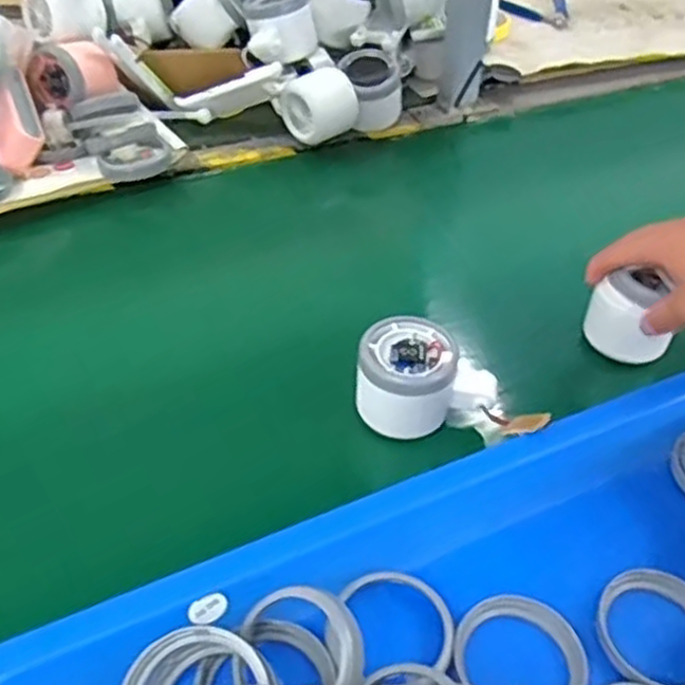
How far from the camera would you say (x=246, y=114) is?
756 mm

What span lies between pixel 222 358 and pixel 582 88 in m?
0.485

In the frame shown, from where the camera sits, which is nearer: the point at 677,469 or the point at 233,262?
the point at 677,469

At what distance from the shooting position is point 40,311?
2.323 feet

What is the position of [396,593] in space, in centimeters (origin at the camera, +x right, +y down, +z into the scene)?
(2.6, 12.0, 37.3)

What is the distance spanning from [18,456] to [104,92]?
13.26 inches

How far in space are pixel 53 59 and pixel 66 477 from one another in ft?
1.234

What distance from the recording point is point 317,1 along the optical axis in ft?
2.443

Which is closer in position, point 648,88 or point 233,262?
point 233,262

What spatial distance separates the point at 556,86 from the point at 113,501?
2.051 ft

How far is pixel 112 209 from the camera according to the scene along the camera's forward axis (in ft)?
2.252

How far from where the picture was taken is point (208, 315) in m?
0.749

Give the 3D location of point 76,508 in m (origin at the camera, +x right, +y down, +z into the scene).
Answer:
(-0.249, 0.156, 0.750)

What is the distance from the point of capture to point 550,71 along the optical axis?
833 mm

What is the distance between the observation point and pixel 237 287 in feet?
2.449

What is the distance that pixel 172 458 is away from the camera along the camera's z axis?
77.0 cm

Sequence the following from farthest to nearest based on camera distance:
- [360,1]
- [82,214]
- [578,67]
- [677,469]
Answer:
1. [578,67]
2. [360,1]
3. [82,214]
4. [677,469]

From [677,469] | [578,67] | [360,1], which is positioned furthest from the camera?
[578,67]

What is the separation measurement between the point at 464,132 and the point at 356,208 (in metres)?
0.141

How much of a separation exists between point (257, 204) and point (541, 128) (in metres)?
0.327

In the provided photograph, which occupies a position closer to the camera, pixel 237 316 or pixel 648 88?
pixel 237 316

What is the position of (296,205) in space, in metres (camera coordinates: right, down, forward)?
(-0.042, -0.126, 0.726)

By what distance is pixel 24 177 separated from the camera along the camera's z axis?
64.5cm
